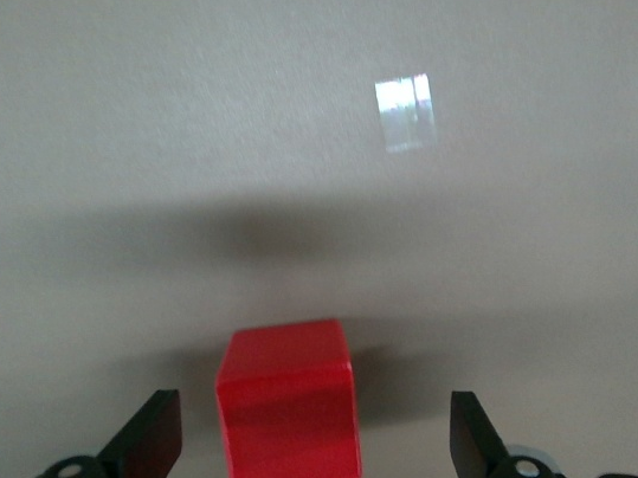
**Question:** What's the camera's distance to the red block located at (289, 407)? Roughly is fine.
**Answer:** Approximately 17 centimeters

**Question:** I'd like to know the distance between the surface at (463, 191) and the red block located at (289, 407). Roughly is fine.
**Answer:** Approximately 12 centimeters

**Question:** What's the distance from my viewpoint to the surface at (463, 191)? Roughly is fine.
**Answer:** Approximately 21 centimeters

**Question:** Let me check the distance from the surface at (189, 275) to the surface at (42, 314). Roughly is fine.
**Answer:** Approximately 6 centimeters

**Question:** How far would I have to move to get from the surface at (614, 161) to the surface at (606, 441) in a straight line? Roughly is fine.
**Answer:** Approximately 15 centimeters

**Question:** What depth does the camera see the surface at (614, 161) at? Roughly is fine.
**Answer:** Approximately 21 centimeters

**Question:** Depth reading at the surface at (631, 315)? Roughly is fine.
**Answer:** Approximately 22 centimeters

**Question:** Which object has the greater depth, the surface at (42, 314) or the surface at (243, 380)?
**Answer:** The surface at (42, 314)

